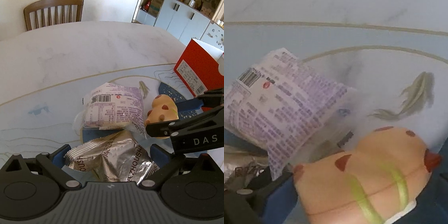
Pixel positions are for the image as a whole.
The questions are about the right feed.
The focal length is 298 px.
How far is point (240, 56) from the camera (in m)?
0.24
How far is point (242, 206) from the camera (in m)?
0.08
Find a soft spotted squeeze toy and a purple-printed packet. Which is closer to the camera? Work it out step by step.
Soft spotted squeeze toy: pixel (363, 183), depth ~ 12.3 cm
Purple-printed packet: pixel (283, 108), depth ~ 15.8 cm
Compare the depths: 12.3 < 15.8
Closer: soft spotted squeeze toy
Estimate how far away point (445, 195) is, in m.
0.12
